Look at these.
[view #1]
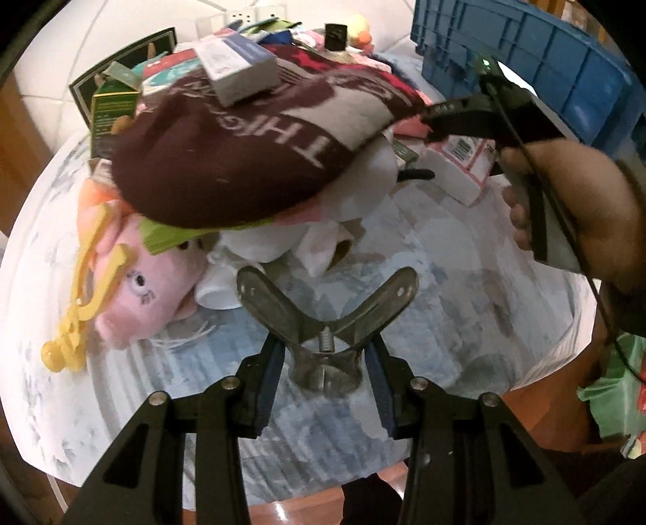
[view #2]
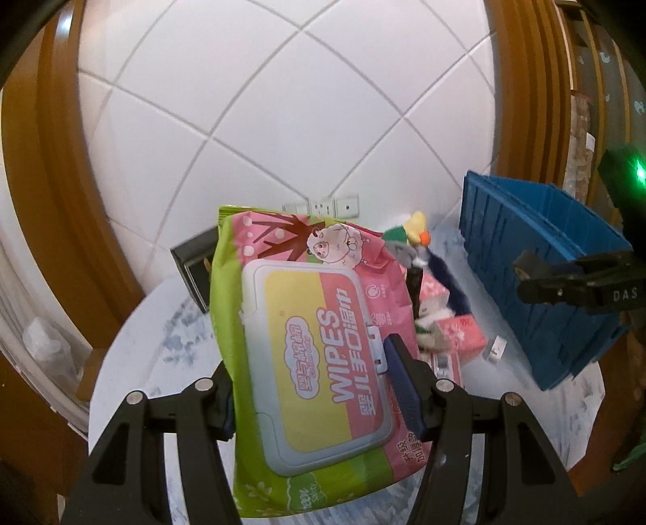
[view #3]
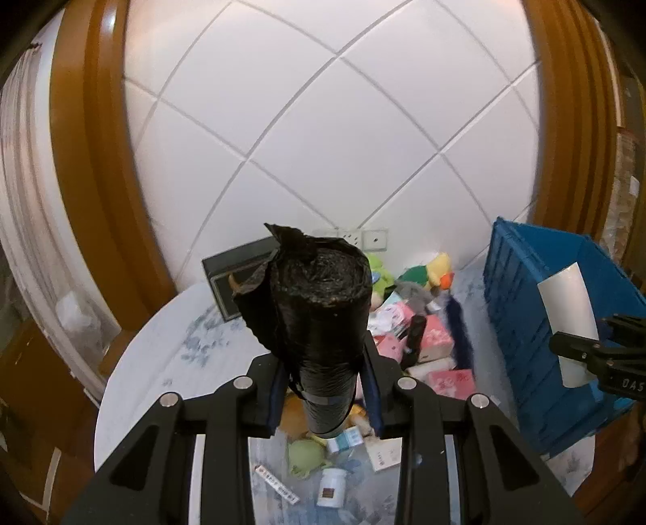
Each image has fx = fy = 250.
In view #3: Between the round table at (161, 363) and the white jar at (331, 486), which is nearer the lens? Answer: white jar
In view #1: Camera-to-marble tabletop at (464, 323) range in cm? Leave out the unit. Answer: 21.8
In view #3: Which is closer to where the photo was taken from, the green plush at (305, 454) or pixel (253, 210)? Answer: green plush at (305, 454)
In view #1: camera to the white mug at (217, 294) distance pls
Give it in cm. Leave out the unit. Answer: 20.3
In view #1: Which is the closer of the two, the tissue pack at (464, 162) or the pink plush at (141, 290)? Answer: pink plush
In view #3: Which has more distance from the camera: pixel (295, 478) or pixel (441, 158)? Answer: pixel (441, 158)
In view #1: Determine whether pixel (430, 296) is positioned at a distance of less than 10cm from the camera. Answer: No
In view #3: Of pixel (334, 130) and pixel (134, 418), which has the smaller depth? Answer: pixel (134, 418)
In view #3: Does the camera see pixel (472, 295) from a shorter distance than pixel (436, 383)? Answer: No
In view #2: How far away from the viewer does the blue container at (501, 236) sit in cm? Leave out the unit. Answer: 47.0
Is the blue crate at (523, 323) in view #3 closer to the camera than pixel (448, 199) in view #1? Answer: No
